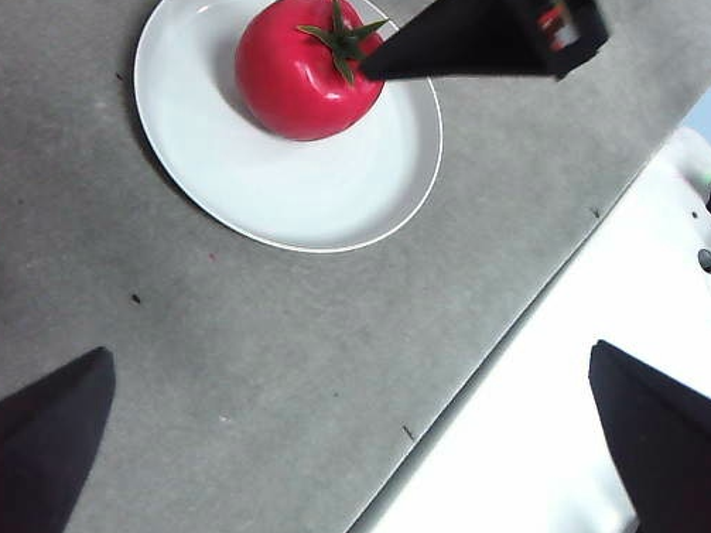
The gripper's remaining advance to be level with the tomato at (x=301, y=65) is 22.2 cm.
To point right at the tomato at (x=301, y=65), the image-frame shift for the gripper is up.
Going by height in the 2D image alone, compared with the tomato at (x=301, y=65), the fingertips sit lower.
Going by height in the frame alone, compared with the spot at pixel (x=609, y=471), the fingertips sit higher.
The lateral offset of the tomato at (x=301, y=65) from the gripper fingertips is 2.7 cm to the left.
